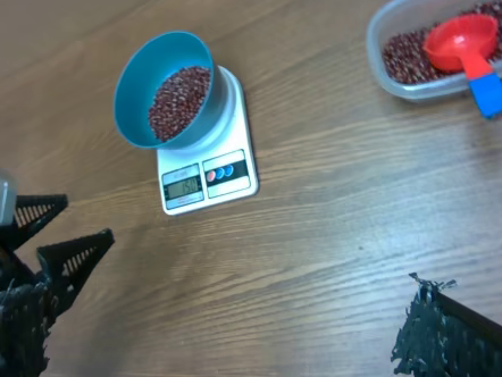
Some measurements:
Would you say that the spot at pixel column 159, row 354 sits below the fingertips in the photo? Yes.
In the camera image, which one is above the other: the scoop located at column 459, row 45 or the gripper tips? The scoop located at column 459, row 45 appears above the gripper tips in the camera image.
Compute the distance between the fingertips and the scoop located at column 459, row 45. Around 16.3 inches to the scoop located at column 459, row 45.
